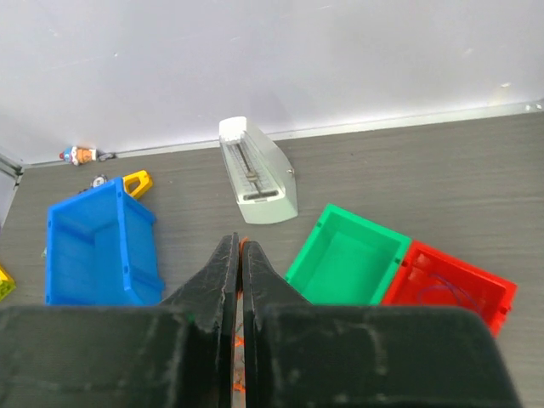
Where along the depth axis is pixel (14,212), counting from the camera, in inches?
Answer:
31.5
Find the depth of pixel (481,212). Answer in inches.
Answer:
21.7
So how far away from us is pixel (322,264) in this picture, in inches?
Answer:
22.5
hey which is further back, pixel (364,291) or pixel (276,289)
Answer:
pixel (364,291)
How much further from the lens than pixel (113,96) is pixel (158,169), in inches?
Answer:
3.9
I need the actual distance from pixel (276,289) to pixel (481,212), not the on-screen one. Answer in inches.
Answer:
21.6
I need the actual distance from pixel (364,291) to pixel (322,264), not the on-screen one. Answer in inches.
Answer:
2.8
